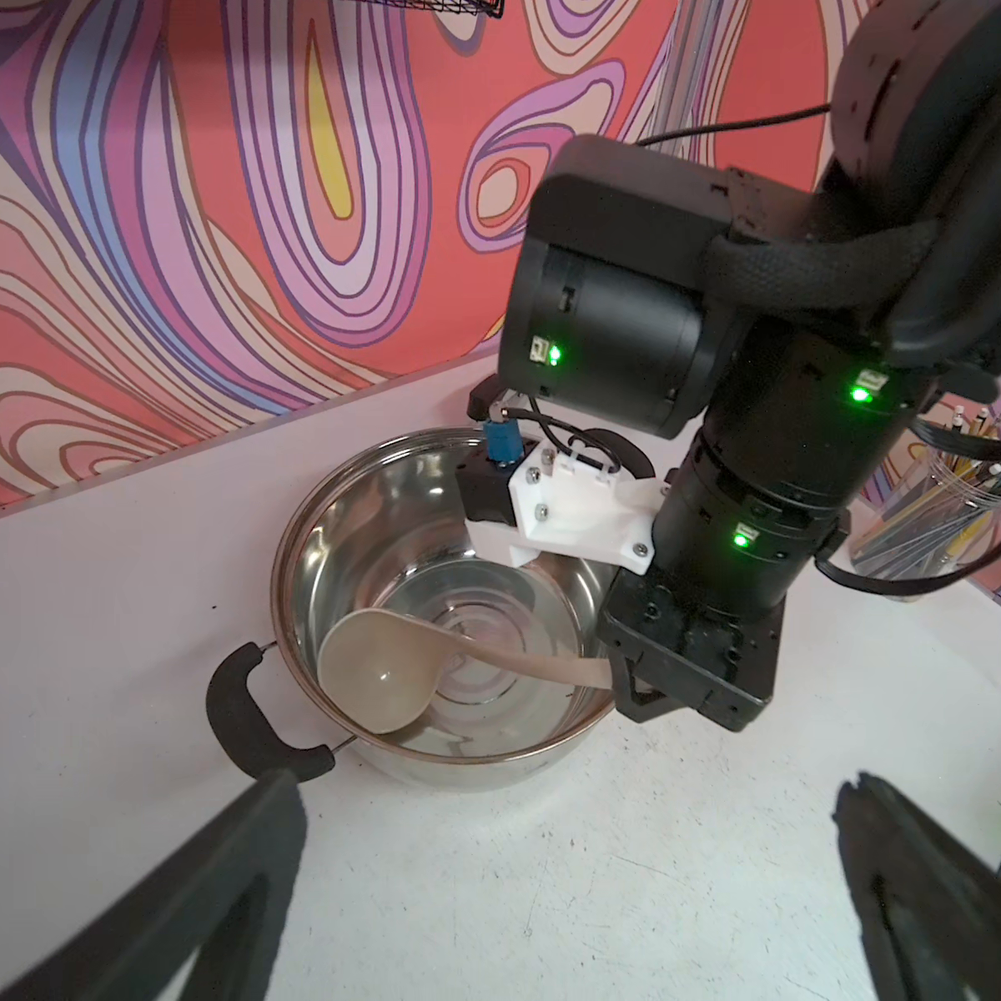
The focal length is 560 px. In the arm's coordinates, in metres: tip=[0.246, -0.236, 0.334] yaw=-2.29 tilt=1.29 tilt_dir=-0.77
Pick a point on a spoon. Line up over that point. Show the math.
Spoon: at (383, 655)
Spot straight below the gripper: below the picture
Error right in the picture ≈ -0.087 m
Error up in the picture ≈ 0.171 m
Picture right, in the arm's axes = (cos(yaw), sin(yaw)) = (cos(-2.29), sin(-2.29)) = (-0.659, -0.752)
Picture up, in the arm's axes = (-sin(yaw), cos(yaw)) = (0.752, -0.659)
Move = error right · picture right + error up · picture up = -0.087 · (-0.659, -0.752) + 0.171 · (0.752, -0.659) = (0.186, -0.047) m
New position = tip + move = (0.246, -0.236) + (0.186, -0.047) = (0.432, -0.283) m
Length of the move = √(0.186² + (-0.047)²) = 0.192 m
Lined up to begin with (within 0.02 m)? 0.192 ≥ 0.02, so no
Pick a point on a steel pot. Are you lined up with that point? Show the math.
Steel pot: at (378, 540)
Spot straight below the gripper: below the picture
Error right in the picture ≈ -0.114 m
Error up in the picture ≈ 0.270 m
Picture right, in the arm's axes = (cos(yaw), sin(yaw)) = (cos(-2.29), sin(-2.29)) = (-0.659, -0.752)
Picture up, in the arm's axes = (-sin(yaw), cos(yaw)) = (0.752, -0.659)
Move = error right · picture right + error up · picture up = -0.114 · (-0.659, -0.752) + 0.270 · (0.752, -0.659) = (0.278, -0.092) m
New position = tip + move = (0.246, -0.236) + (0.278, -0.092) = (0.524, -0.328) m
Length of the move = √(0.278² + (-0.092)²) = 0.293 m
Lined up (within 0.02 m)? 0.293 ≥ 0.02, so no
